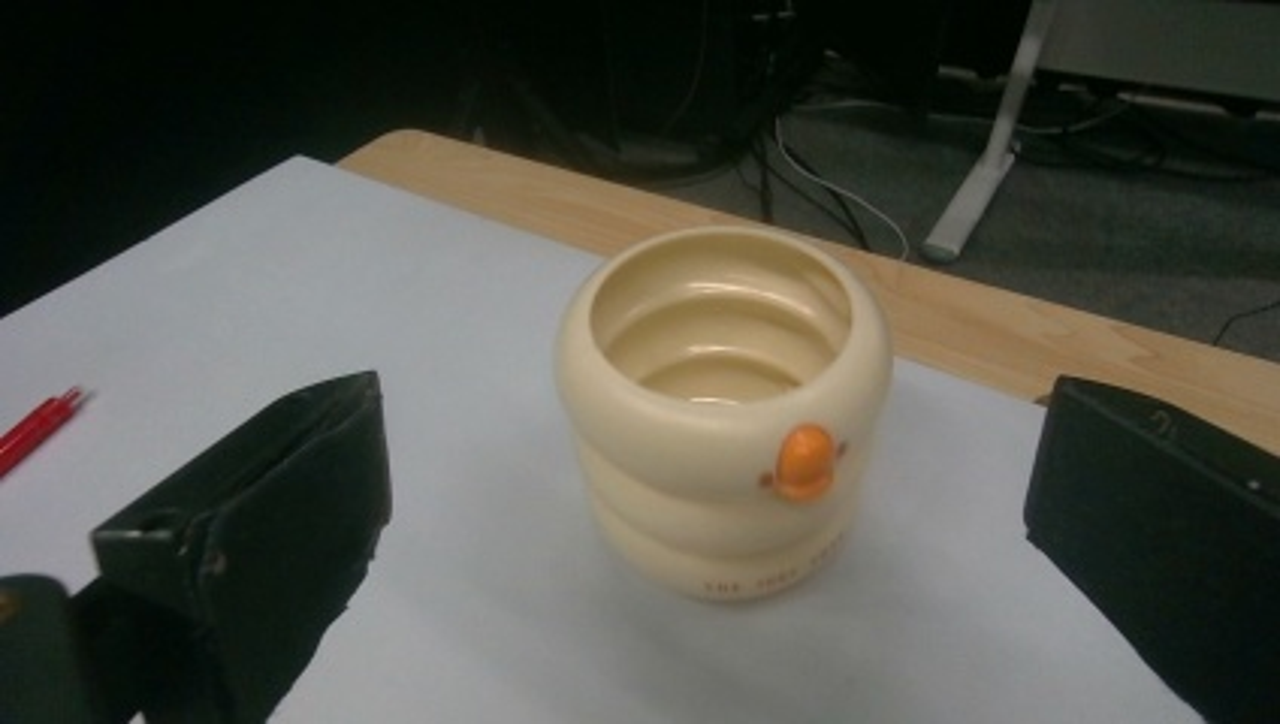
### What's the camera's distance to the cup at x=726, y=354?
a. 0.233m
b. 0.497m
a

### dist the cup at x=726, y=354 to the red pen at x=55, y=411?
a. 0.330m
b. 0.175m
a

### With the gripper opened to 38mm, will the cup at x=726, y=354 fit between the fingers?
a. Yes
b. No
b

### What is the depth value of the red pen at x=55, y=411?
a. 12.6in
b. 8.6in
a

